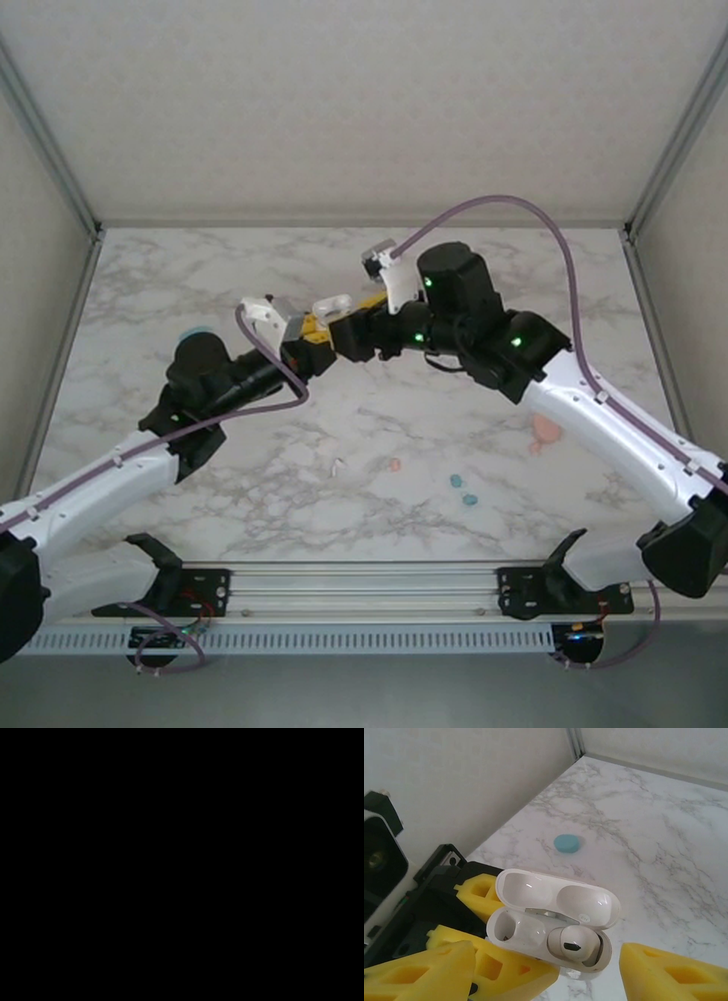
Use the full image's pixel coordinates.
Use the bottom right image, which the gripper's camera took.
The teal case at [567, 843] is located 43.4 cm from the end effector's fingertips.
